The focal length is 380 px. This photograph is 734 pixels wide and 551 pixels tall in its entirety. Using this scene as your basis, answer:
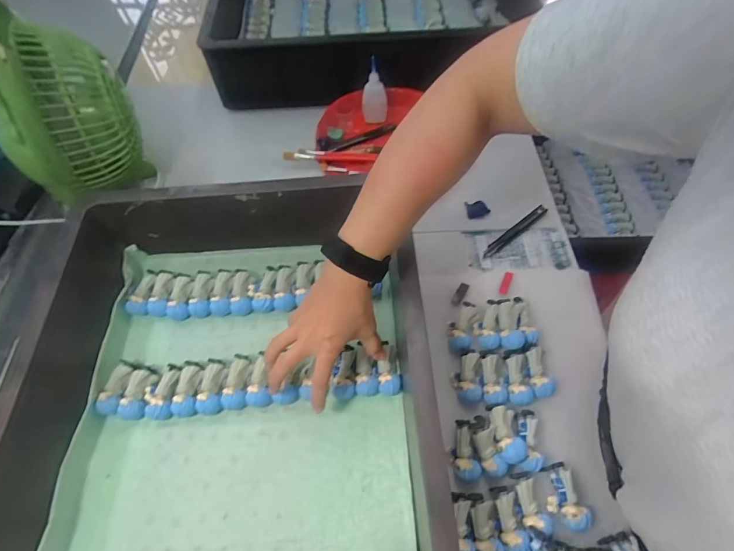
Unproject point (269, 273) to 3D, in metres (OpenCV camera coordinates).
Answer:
(-0.130, -0.002, 0.513)

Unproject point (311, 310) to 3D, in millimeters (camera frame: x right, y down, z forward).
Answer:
(-55, 35, 374)

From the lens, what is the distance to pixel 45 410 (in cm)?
36.7

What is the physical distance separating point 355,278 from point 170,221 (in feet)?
0.968

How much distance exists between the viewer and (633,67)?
21.4 centimetres

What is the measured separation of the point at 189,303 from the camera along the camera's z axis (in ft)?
1.646

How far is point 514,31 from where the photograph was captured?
0.279 m

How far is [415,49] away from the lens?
634 millimetres

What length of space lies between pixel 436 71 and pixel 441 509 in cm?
68.3

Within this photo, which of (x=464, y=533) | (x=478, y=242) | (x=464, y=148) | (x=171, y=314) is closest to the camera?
(x=464, y=148)

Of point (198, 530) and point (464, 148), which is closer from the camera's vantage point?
point (464, 148)

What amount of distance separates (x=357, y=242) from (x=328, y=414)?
219 mm

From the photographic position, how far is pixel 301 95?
2.407 ft

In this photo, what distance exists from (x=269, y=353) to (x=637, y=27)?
37.5 cm

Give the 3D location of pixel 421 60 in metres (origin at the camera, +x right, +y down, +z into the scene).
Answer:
(0.092, -0.359, 0.661)

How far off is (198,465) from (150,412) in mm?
80

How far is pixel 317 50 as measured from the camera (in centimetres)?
64.6

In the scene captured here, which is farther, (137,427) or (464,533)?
(137,427)

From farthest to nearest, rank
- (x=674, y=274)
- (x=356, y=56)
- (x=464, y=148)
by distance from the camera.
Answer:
(x=356, y=56) → (x=464, y=148) → (x=674, y=274)

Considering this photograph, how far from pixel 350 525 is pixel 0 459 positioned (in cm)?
32.4

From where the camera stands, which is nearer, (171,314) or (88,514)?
(88,514)

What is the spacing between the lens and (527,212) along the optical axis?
585 millimetres

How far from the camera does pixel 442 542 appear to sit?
292 mm
